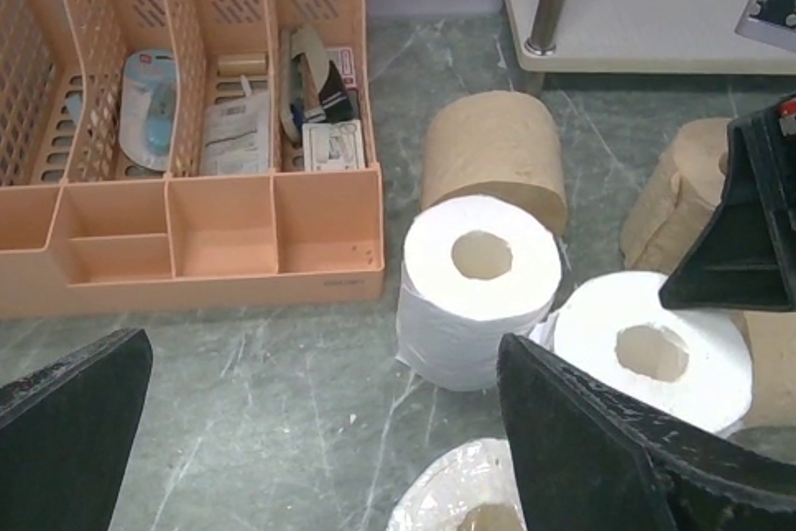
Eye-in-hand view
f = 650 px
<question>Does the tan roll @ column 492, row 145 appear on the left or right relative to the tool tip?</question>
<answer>Right, I think.</answer>
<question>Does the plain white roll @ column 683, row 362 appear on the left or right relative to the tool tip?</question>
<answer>Right, I think.</answer>
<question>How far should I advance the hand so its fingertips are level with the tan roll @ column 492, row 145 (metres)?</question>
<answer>It's 0.308 metres.</answer>
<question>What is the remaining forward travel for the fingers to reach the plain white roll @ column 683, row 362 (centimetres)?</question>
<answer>That'd be 11.8 centimetres.</answer>
